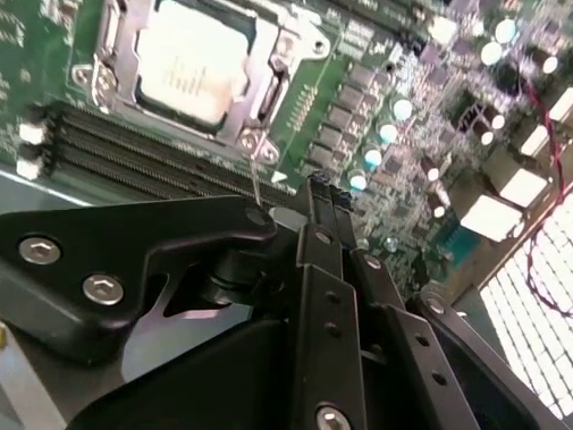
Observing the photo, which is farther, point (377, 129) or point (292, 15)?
point (377, 129)

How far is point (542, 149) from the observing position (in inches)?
7.83

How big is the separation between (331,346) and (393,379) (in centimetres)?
1.7

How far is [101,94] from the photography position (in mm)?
209

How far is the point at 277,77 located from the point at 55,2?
0.099m

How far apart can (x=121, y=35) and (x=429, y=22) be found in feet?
0.413

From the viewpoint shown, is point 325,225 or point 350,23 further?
point 350,23

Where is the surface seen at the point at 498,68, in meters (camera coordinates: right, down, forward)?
(0.092, -0.063, 0.196)

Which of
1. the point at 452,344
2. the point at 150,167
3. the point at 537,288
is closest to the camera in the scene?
the point at 452,344

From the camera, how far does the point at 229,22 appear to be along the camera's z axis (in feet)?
0.615

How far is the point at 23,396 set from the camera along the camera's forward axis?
0.218ft

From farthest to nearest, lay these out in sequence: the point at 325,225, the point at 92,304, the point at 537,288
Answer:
the point at 537,288
the point at 325,225
the point at 92,304

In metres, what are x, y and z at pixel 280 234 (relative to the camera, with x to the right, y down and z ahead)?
(-0.001, 0.005, 0.119)

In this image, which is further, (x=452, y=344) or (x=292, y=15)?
(x=292, y=15)

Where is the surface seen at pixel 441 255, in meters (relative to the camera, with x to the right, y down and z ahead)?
(0.086, 0.023, 0.248)

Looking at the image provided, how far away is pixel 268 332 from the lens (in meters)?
0.083

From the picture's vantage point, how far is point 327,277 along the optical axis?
0.318ft

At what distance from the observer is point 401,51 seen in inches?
7.71

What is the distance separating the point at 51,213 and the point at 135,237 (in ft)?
0.049

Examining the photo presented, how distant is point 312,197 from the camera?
143mm

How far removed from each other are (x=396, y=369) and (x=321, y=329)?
1.8 cm

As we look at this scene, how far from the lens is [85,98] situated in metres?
0.215

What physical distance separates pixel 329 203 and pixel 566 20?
0.433ft
